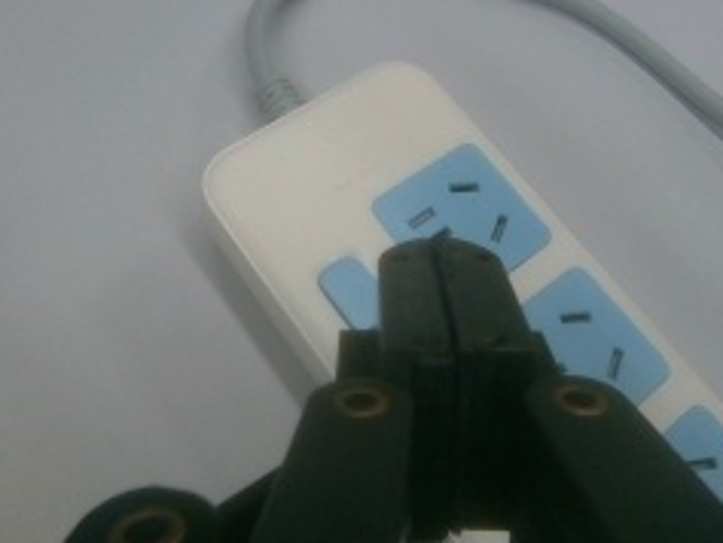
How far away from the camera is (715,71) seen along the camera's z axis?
0.23m

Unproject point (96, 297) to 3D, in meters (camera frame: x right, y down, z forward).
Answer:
(-0.072, 0.007, 0.180)

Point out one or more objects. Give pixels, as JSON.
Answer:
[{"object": "grey cable", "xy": [584, 10]}]

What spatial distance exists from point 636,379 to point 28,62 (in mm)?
196

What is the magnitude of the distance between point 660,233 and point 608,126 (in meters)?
0.04

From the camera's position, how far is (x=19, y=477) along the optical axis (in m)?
0.16

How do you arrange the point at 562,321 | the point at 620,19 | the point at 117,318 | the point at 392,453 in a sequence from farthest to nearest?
the point at 620,19, the point at 117,318, the point at 562,321, the point at 392,453

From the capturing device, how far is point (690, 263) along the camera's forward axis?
0.20 metres

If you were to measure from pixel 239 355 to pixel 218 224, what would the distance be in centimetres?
3.7

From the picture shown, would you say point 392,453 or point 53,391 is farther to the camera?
point 53,391

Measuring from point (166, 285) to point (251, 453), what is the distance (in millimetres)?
51

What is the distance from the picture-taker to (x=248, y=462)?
169 mm

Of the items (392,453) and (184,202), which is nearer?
(392,453)

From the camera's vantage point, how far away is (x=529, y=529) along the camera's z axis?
7.3cm

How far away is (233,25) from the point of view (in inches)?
8.54

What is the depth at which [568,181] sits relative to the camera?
20.8cm

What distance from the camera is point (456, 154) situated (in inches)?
6.79

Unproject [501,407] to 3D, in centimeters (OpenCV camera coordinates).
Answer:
(1.7, 1.6, 8.1)
